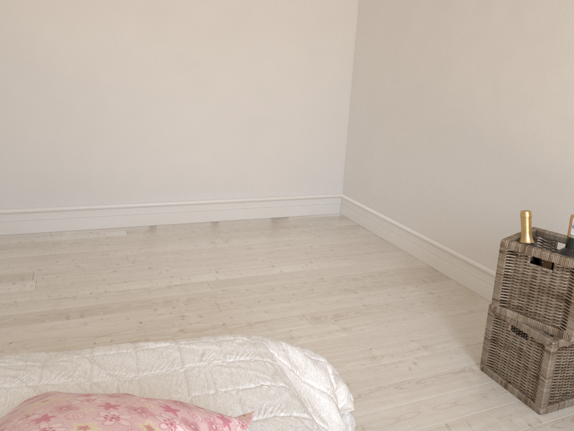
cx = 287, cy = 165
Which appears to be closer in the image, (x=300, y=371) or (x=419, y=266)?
(x=300, y=371)

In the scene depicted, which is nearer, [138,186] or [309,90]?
[138,186]

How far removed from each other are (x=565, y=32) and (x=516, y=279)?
1086mm

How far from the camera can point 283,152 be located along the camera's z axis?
3.58m

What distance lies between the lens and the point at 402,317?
225 cm

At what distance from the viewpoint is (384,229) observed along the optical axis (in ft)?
10.8

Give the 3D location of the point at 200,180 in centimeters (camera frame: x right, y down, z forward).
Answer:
(-59, 10, 338)

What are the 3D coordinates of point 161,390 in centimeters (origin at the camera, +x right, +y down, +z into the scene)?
(-22, 39, 87)

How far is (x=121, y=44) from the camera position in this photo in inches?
119

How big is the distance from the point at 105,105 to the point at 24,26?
612 millimetres

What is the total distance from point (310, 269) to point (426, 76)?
1.30 m

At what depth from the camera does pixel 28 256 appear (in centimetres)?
266

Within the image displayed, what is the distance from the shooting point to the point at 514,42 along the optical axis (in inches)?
91.5

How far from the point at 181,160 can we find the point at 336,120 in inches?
46.7

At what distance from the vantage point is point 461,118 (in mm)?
2650

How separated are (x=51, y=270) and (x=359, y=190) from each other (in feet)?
6.82

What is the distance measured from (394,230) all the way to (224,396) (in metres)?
2.48

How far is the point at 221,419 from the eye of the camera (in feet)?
2.21

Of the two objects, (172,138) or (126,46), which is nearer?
(126,46)

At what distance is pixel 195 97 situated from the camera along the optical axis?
3254 mm

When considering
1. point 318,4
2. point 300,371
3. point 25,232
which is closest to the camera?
point 300,371

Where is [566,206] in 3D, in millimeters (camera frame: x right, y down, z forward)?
(1182, 174, 2093)

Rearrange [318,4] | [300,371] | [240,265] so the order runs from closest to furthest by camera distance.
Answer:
[300,371] < [240,265] < [318,4]
